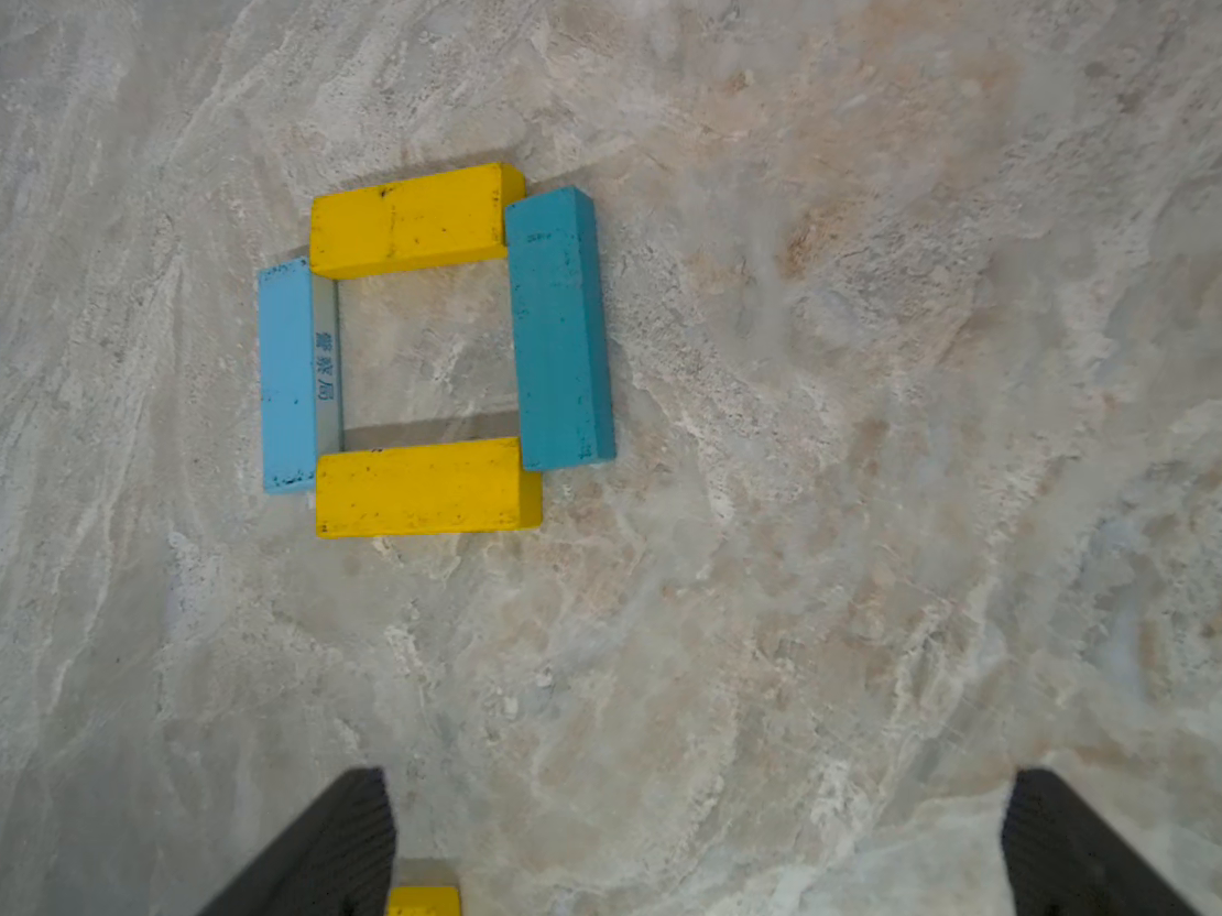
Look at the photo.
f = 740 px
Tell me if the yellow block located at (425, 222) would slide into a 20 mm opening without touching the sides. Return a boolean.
false
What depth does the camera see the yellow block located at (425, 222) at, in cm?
27.9
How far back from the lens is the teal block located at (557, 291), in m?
0.256
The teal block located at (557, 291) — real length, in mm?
90
